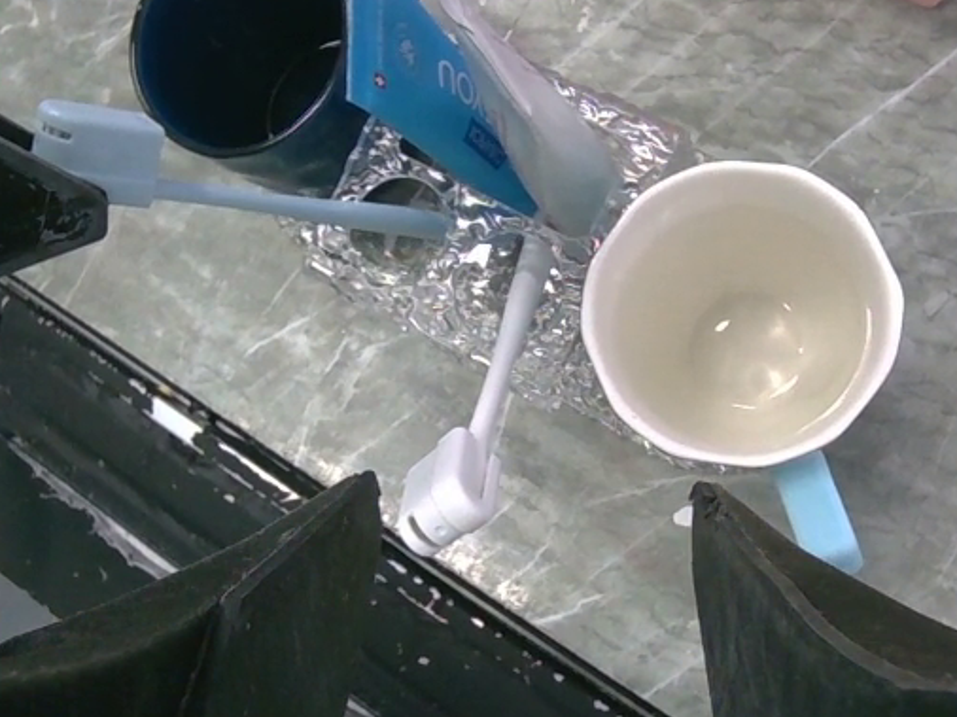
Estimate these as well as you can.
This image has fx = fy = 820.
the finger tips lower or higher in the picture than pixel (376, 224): lower
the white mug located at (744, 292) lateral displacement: 6.6 cm right
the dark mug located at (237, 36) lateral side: left
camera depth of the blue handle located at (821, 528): 22.0 cm
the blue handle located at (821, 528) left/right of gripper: right
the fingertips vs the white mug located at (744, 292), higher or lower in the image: lower
